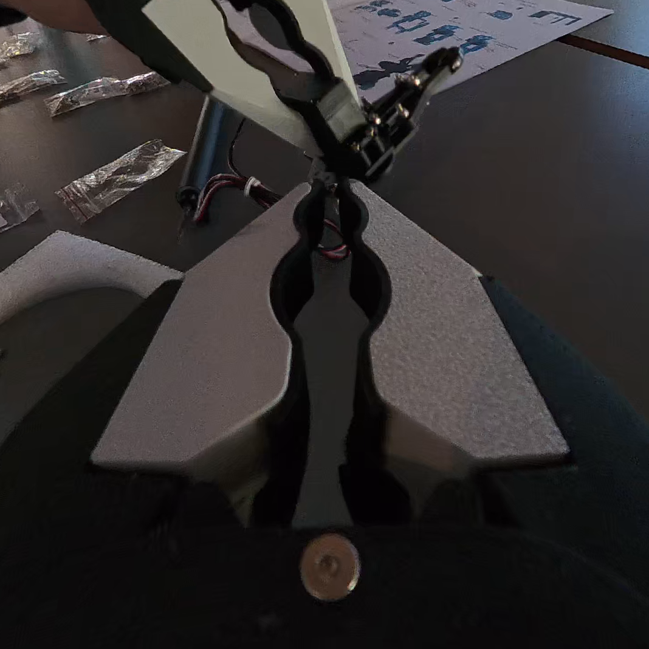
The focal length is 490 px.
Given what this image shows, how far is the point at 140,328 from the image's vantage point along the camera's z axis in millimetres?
87

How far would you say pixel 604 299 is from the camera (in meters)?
0.21

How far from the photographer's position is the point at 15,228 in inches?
11.07

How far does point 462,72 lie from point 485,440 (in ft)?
1.20

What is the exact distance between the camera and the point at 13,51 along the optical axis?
0.47 metres

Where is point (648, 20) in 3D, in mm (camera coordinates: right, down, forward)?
(292, -273, 383)

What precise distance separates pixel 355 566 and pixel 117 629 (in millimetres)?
23

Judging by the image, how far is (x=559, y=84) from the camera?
1.078 ft

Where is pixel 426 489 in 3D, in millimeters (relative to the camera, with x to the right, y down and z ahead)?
(15, 23, 77)

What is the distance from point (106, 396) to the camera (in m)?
0.08

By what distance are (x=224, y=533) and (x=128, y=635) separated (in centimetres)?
1.1

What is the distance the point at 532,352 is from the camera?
3.19 inches

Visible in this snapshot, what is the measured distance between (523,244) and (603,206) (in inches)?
2.13

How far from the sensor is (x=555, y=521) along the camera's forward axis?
63 mm

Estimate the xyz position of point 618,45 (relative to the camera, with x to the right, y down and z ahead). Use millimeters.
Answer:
(244, -230, 358)

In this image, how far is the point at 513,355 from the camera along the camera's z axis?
81mm
